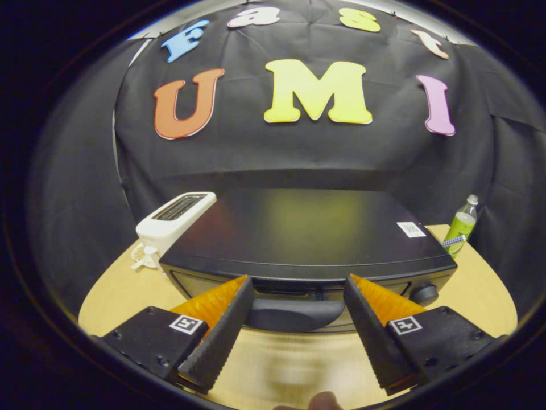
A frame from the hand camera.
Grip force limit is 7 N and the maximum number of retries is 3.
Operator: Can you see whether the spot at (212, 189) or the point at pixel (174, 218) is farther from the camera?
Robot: The spot at (212, 189).
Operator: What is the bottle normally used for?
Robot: holding a drink
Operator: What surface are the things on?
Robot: a pale wooden table
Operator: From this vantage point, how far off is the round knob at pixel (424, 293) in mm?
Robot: About 115 mm.
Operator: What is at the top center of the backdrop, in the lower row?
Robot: It is a large yellow letter M.
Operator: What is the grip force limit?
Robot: 7 N
